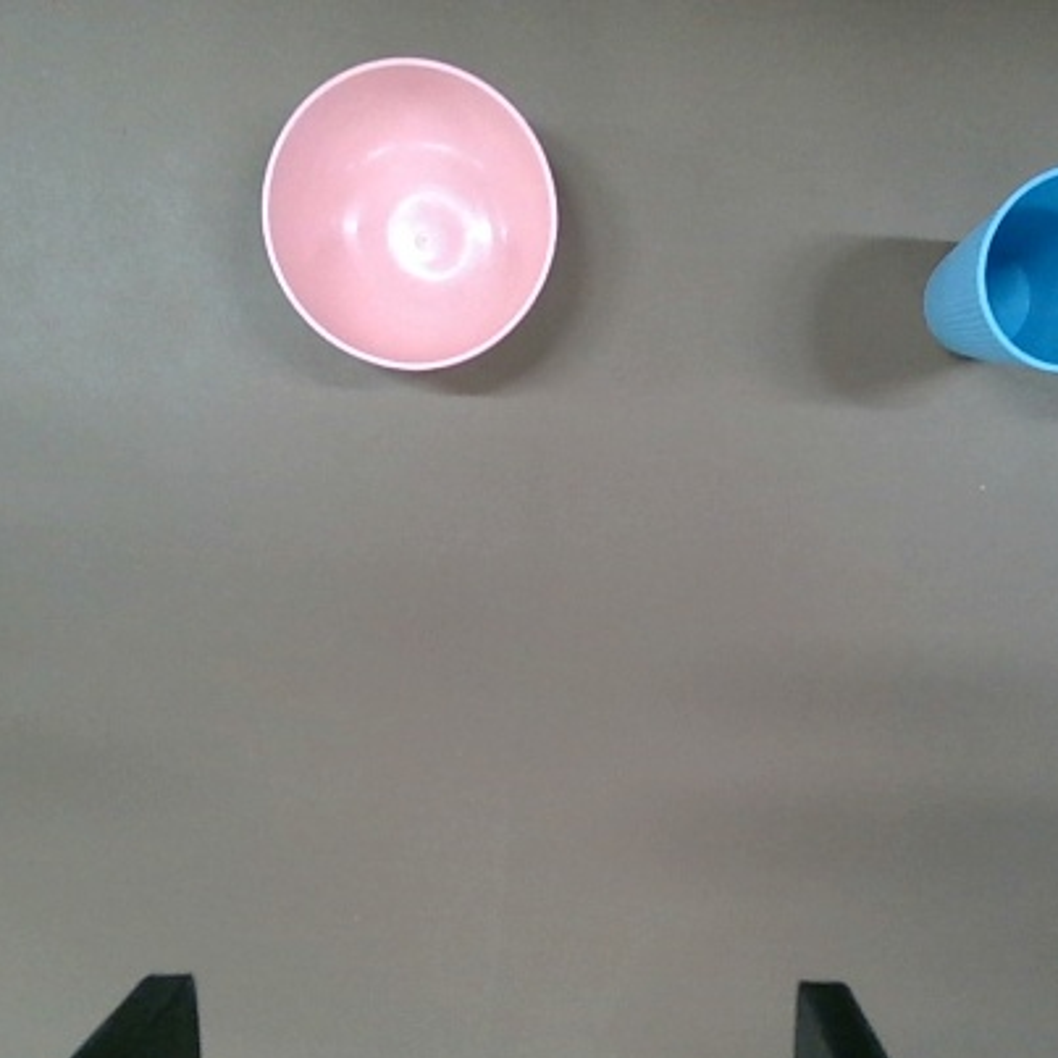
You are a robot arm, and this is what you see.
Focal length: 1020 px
How much is the width of the bowl at pixel (405, 182)? Answer in mm. Number only.
136
Say the depth of the bowl at pixel (405, 182). Answer in mm. Number only.
496
